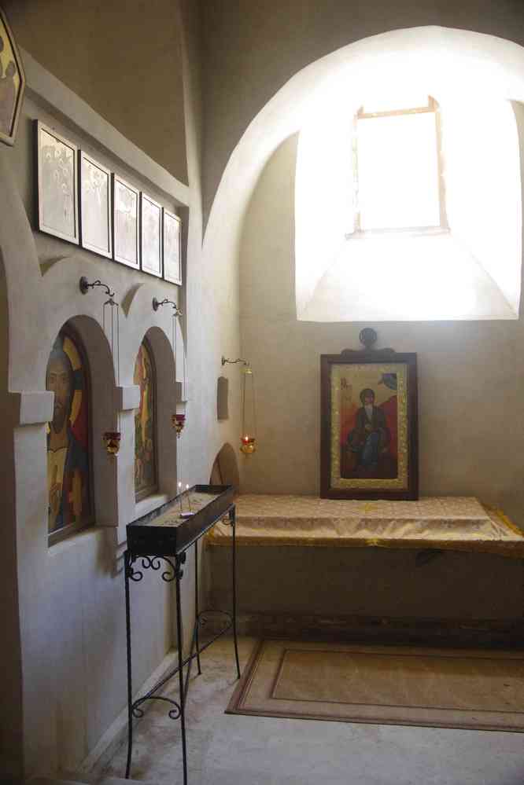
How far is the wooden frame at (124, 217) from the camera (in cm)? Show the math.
Opposite edges: (126, 182), (126, 265)
Actual size ≈ 39.0 cm
Size in the image = 265 − 182 = 83 px
Focal length ≈ 680 px
Distance = focal length × actual size ÷ size in the image = 680 × 39.0 ÷ 83 = 319.5 cm
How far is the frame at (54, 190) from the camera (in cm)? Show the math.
Opposite edges: (38, 121), (77, 244)
Actual size ≈ 48.3 cm
Size in the image = √((77 − 38)² + (244 − 121)²) = 129 px
Distance = focal length × actual size ÷ size in the image = 680 × 48.3 ÷ 129 = 254.6 cm
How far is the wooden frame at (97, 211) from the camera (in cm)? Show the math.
Opposite edges: (94, 160), (96, 254)
Actual size ≈ 39.5 cm
Size in the image = √((96 − 94)² + (254 − 160)²) = 94 px
Distance = focal length × actual size ÷ size in the image = 680 × 39.5 ÷ 94 = 285.7 cm
